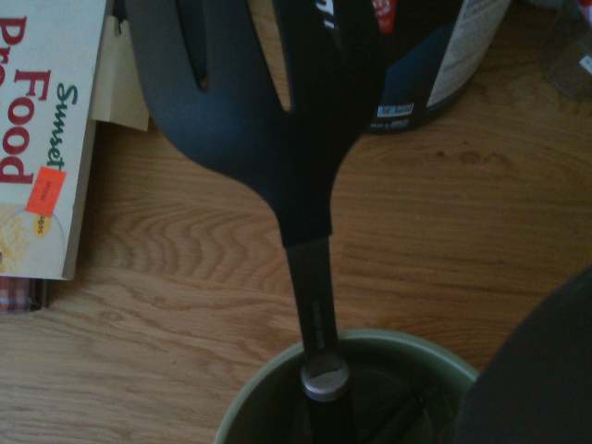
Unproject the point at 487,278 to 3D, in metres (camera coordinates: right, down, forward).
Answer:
(0.117, 0.034, 0.344)

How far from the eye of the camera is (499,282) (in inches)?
13.50

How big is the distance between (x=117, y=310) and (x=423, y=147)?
0.220 m

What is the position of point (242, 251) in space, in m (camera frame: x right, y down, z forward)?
(-0.034, 0.018, 0.356)

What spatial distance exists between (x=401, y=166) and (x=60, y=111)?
0.213 m

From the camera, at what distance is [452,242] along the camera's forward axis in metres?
0.349

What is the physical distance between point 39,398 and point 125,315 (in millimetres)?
71

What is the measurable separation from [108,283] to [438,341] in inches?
8.21

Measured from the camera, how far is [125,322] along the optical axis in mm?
353

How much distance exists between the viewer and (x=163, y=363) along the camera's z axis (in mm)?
347

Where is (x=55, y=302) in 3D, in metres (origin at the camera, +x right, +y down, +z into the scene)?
(-0.151, 0.050, 0.357)

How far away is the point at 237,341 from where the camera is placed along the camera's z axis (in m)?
0.347

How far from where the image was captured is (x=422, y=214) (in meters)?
0.353

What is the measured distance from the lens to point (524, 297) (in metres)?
0.341

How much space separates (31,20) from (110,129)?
80 millimetres

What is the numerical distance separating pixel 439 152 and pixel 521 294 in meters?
0.101

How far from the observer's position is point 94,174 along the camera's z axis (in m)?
0.371

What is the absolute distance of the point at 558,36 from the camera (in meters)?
0.338
